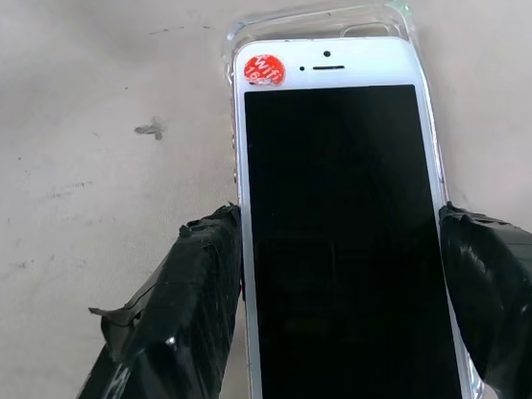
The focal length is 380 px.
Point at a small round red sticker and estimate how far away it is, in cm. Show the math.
Pixel: (264, 69)
Edges: (244, 69), (284, 69)
Apparent span = 284 - 244 = 40 px
Physical span ≈ 1.1 cm
Depth = focal length × physical span / apparent span = 380 × 1.1 / 40 = 10.5 cm
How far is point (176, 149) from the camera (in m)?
0.11
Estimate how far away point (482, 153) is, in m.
0.12
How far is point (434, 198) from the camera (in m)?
0.10
